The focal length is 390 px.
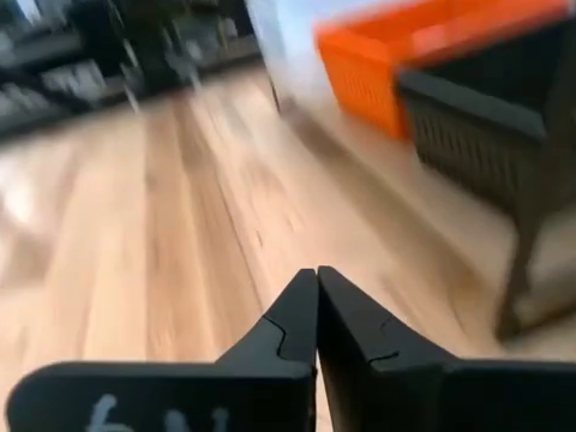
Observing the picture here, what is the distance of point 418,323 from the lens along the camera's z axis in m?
0.234

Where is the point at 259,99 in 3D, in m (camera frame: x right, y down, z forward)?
(-0.044, -0.179, 0.594)

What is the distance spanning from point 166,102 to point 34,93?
0.707 feet

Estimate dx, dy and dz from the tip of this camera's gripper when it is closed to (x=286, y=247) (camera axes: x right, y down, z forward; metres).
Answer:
(-0.009, 0.007, 0.201)

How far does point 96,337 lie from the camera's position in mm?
271

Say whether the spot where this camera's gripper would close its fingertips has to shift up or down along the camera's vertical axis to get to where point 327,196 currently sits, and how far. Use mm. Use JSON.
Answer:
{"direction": "up", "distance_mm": 37}

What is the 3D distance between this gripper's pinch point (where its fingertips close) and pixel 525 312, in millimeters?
173

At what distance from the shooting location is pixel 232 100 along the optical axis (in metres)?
0.613

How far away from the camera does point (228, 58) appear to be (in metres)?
0.721

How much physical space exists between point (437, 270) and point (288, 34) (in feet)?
0.820

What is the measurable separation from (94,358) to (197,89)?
0.539m

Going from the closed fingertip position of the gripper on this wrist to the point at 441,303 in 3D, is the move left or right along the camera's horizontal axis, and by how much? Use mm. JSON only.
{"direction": "right", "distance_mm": 88}

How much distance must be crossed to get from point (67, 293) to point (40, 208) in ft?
0.609

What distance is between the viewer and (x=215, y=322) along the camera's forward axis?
264 mm

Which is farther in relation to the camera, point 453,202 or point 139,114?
point 139,114

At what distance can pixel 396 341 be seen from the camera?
6.5 centimetres

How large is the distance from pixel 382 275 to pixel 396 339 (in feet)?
0.688

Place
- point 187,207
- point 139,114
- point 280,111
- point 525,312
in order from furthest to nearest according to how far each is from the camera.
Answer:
point 139,114 → point 280,111 → point 187,207 → point 525,312

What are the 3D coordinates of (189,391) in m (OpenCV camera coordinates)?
(-0.009, 0.016, 0.035)

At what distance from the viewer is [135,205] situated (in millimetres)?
410

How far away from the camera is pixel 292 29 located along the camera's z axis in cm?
35.8

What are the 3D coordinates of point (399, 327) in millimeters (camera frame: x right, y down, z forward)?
(20, 20, 71)

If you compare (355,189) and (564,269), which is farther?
(355,189)

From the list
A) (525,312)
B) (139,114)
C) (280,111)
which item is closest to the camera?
(525,312)

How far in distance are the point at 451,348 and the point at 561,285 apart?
0.262 ft

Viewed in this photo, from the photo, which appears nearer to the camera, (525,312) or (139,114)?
(525,312)

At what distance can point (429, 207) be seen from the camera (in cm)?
31.7
